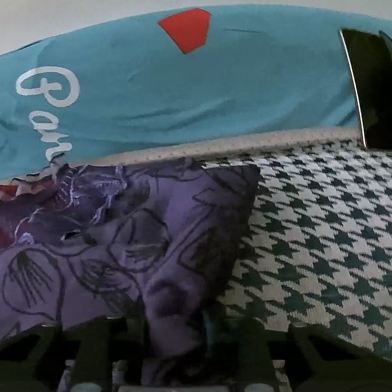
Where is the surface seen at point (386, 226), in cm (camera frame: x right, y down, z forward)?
(16.2, 2.0, 21.1)

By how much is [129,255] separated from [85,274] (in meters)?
0.033

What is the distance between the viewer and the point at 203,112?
1.108 feet

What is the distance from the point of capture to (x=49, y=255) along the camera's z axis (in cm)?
19.2

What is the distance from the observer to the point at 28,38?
0.364m

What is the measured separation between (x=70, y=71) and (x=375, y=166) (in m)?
0.368

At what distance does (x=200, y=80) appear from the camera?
1.077ft

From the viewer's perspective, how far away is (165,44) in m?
0.315

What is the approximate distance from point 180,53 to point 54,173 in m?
0.198

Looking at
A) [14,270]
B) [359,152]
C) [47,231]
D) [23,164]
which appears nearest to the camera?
[14,270]

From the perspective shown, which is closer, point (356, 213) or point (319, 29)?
point (356, 213)

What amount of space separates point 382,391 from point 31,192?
0.316 metres

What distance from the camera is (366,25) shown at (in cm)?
31.6

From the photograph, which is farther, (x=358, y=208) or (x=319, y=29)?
(x=319, y=29)

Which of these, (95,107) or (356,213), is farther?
(95,107)

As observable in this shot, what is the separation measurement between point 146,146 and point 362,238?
25.1cm

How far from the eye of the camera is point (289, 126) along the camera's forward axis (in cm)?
34.4

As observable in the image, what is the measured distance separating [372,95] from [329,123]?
0.073m

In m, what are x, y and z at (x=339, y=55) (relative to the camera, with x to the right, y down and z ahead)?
(0.190, -0.190, 0.324)

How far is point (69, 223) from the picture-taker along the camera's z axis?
0.236 m

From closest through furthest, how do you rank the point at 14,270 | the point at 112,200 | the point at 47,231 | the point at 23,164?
1. the point at 14,270
2. the point at 47,231
3. the point at 112,200
4. the point at 23,164

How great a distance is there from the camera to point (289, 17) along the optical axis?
315 millimetres

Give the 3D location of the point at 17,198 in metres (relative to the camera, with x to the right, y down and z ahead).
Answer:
(-0.186, -0.003, 0.269)
